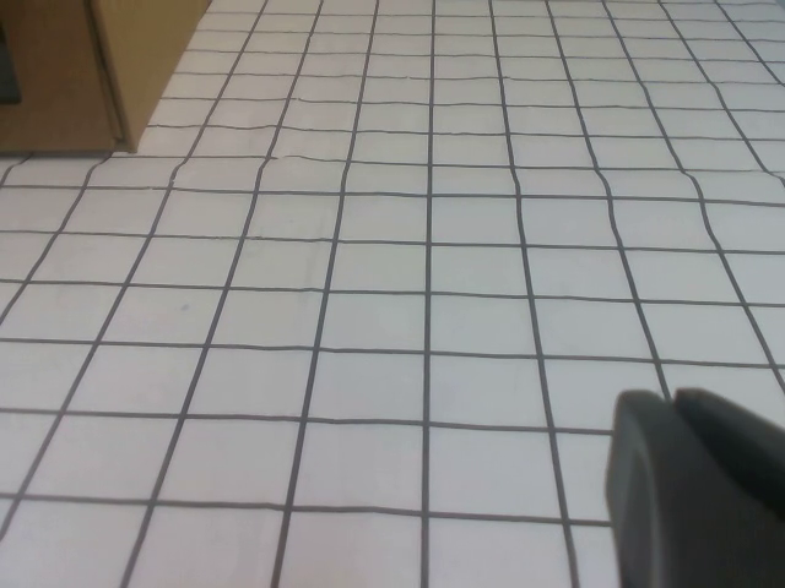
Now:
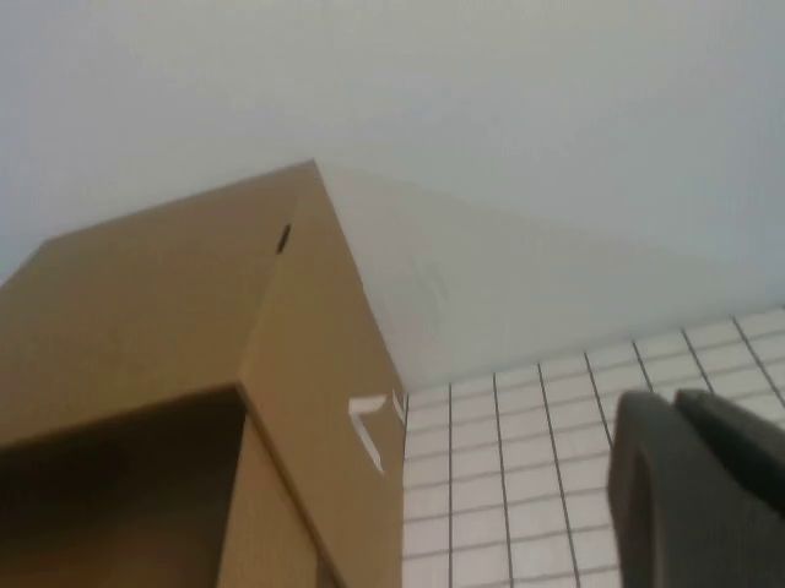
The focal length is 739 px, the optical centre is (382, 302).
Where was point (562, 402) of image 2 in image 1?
out of view
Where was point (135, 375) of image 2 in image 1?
out of view
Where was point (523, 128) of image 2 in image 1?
out of view
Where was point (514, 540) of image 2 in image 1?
[303, 68]
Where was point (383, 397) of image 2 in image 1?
out of view
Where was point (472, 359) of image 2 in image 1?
out of view
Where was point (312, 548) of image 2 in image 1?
out of view
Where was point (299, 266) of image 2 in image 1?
out of view
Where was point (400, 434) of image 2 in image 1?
out of view
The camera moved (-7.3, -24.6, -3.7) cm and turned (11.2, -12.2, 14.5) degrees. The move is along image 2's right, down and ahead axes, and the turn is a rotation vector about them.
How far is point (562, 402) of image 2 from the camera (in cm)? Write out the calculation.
In image 1: out of view, so can't triangulate
Estimated depth: about 71.2 cm
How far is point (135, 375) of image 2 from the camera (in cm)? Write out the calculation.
In image 1: out of view, so can't triangulate
Estimated depth: about 42.0 cm
